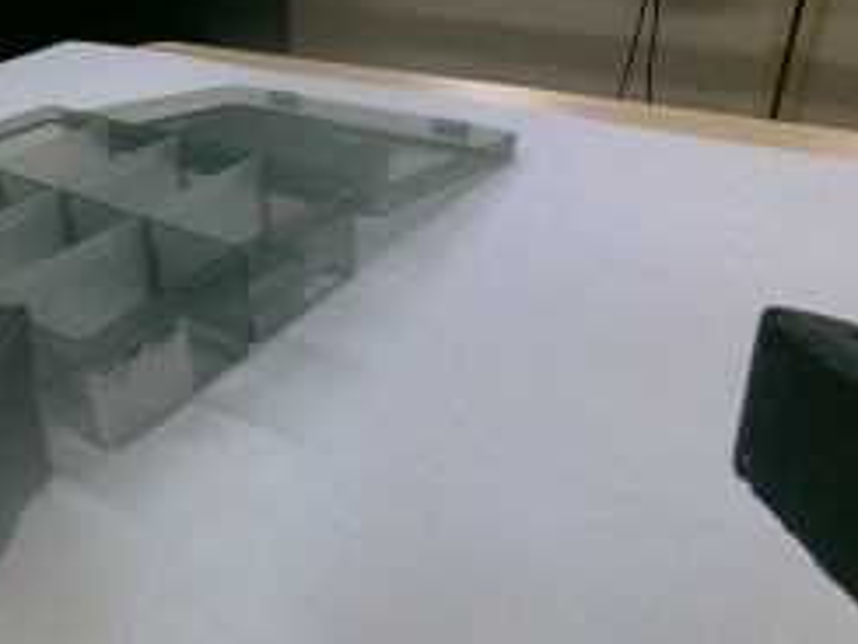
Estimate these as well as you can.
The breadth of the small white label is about 0.032 m.
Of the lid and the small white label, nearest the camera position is the small white label.
